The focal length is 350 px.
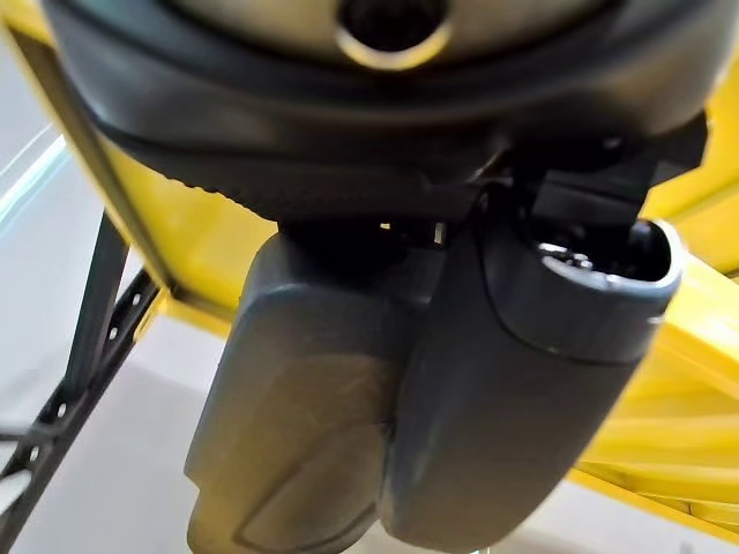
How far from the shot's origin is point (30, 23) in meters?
0.12

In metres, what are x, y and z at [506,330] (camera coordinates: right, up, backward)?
(0.021, -0.007, -0.062)

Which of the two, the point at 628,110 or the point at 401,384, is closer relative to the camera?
the point at 628,110

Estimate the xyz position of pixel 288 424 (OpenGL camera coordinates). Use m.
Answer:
(-0.025, -0.034, -0.089)

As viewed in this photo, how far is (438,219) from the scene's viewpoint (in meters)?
0.07

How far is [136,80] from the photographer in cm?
5.0

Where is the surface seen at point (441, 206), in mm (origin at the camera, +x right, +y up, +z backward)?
(10, 16, -65)

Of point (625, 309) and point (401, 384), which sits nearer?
point (625, 309)

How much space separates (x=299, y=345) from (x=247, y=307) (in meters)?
0.01

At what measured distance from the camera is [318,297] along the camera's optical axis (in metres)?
0.08

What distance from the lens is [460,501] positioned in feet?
0.26

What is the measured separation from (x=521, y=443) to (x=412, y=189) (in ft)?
0.18

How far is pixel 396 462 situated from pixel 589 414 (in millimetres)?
44

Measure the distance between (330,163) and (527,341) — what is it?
4.5 centimetres

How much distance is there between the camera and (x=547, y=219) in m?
0.06

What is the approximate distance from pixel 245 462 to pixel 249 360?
1.34 inches

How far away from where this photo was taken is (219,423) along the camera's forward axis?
9.2cm

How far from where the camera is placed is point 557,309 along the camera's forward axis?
0.192 feet

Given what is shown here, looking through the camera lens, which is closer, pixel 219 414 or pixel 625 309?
pixel 625 309

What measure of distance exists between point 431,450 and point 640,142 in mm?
67

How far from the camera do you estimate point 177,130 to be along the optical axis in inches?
2.19
